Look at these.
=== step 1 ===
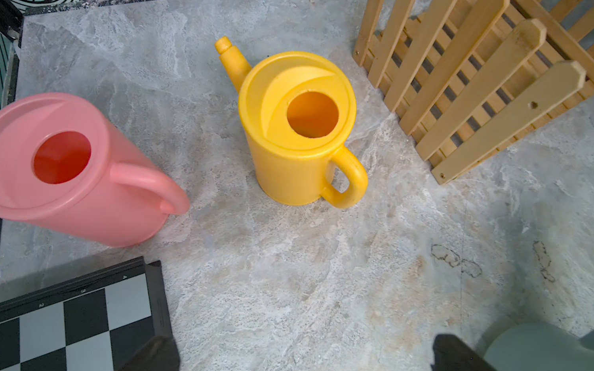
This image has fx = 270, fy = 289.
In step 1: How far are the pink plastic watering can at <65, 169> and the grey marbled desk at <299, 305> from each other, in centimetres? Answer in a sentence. The pink plastic watering can at <65, 169> and the grey marbled desk at <299, 305> are 23.3 cm apart.
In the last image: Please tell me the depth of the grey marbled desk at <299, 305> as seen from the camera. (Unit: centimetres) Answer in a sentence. By my estimate, the grey marbled desk at <299, 305> is 27.2 cm from the camera.
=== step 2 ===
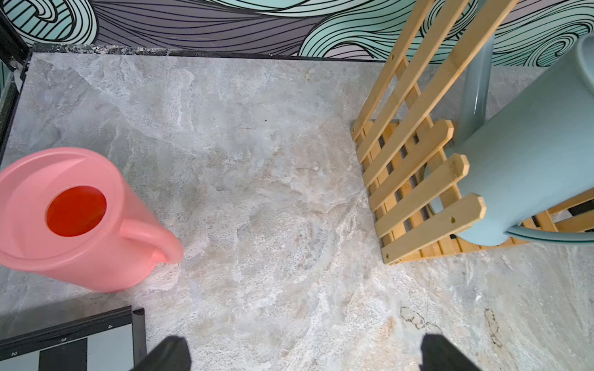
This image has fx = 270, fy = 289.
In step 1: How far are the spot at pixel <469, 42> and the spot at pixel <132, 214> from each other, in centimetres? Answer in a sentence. A straight line from the spot at pixel <469, 42> to the spot at pixel <132, 214> would be 31.7 cm long.
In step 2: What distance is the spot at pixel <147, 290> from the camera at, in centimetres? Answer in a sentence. Along the camera's viewing axis, the spot at pixel <147, 290> is 29.2 cm out.
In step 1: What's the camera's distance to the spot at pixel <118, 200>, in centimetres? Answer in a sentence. The depth at the spot at pixel <118, 200> is 21.7 cm.
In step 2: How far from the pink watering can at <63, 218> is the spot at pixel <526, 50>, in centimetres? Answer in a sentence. The real-world distance between the spot at pixel <526, 50> and the pink watering can at <63, 218> is approximately 82.3 cm.
